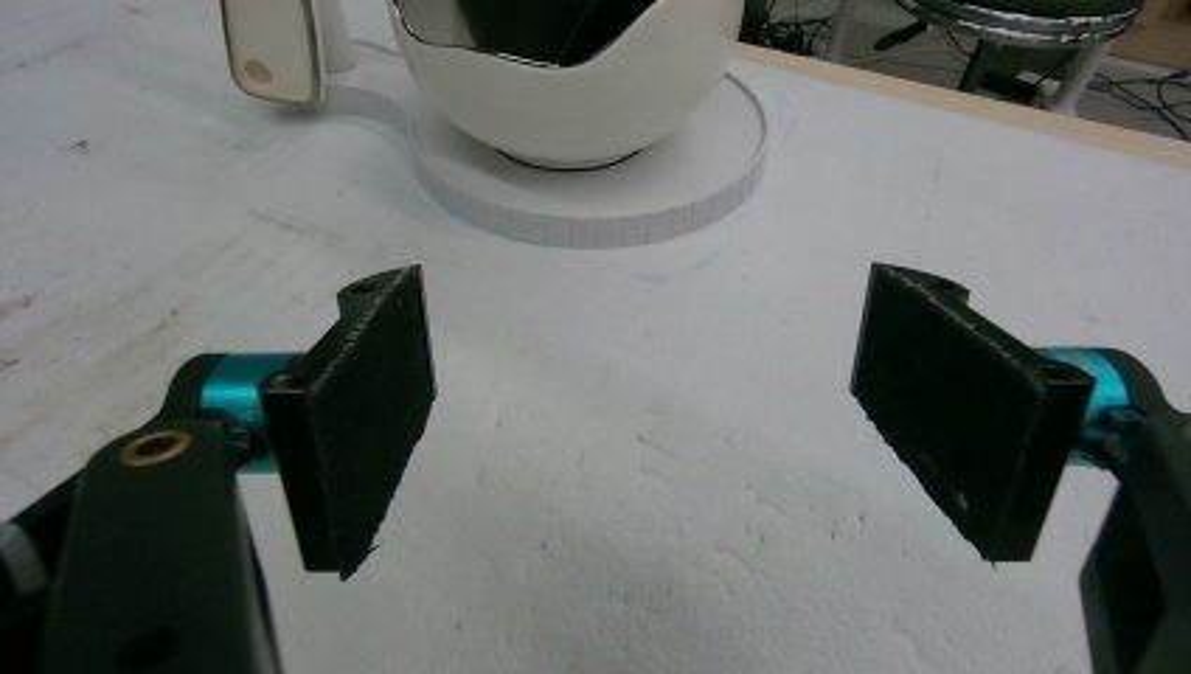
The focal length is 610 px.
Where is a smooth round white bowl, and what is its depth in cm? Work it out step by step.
Location: (563, 116)
Endpoints: (419, 84), (714, 84)
Span in the image = 714 - 419 = 295 px
Real span ~ 10.7 cm
Distance from the camera = focal length * real span / span in the image = 610 * 10.7 / 295 = 22.1 cm
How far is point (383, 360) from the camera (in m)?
0.092
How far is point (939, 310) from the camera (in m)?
0.088
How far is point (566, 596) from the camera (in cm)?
15.1
